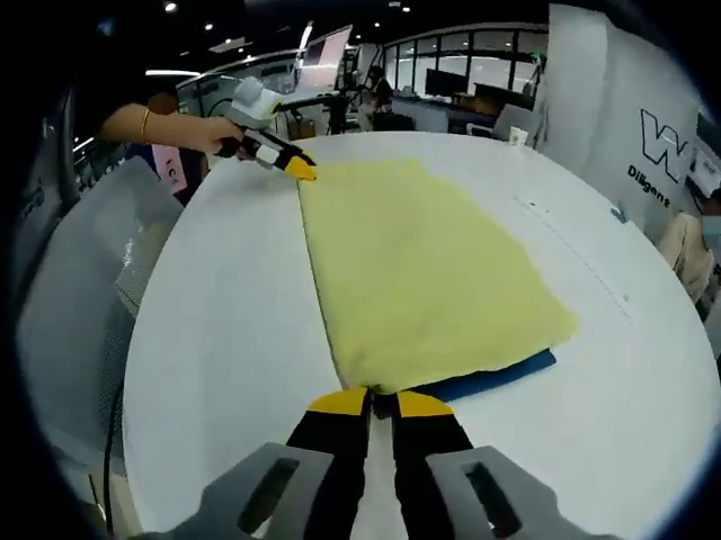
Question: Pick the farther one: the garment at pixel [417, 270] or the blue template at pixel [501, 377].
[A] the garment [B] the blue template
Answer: A

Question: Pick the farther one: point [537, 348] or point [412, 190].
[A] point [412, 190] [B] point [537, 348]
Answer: A

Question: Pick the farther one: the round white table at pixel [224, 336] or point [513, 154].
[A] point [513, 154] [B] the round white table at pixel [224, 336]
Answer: A

